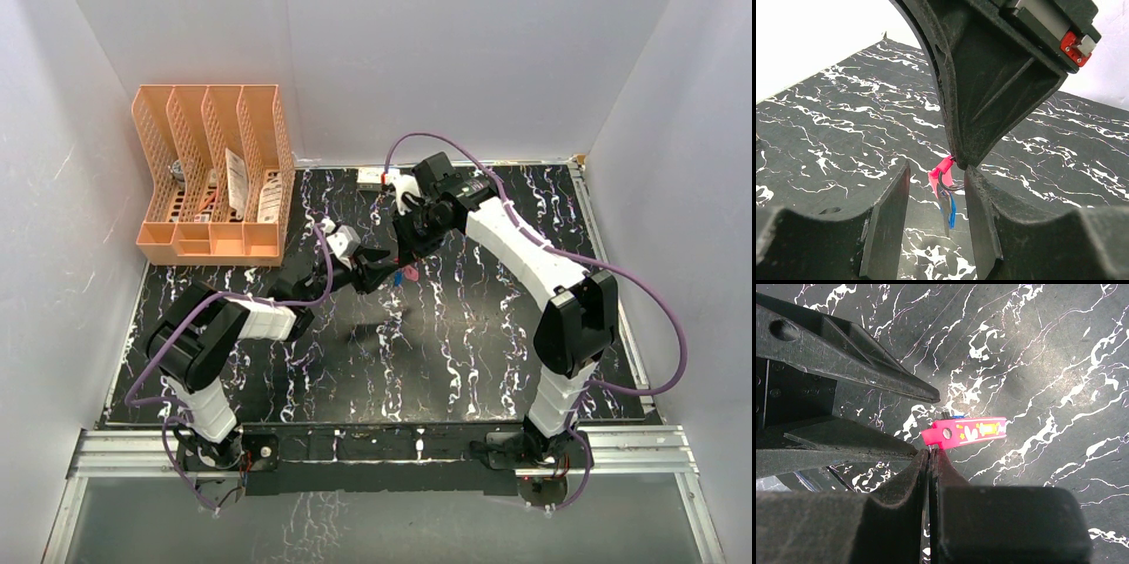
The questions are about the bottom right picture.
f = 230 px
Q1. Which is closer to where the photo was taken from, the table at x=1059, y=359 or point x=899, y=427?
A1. The table at x=1059, y=359 sits closer.

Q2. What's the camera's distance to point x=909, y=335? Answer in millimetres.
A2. 293 millimetres, roughly.

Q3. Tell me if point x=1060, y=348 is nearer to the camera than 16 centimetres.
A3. No

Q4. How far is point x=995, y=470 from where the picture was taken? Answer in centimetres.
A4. Depth: 31.8 centimetres.

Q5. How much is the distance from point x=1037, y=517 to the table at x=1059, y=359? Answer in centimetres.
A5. 26.5 centimetres or so.

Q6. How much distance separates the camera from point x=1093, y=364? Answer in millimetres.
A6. Approximately 246 millimetres.

